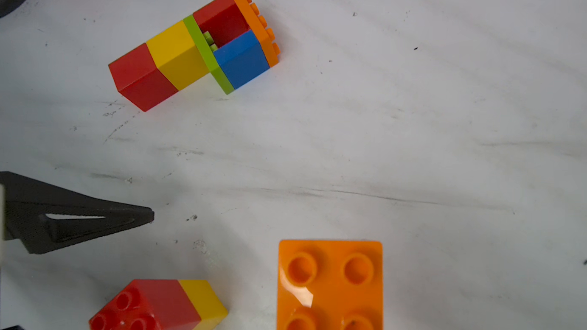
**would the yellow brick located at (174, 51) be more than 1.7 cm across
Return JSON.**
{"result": true}

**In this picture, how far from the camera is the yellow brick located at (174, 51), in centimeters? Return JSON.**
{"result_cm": 24.4}

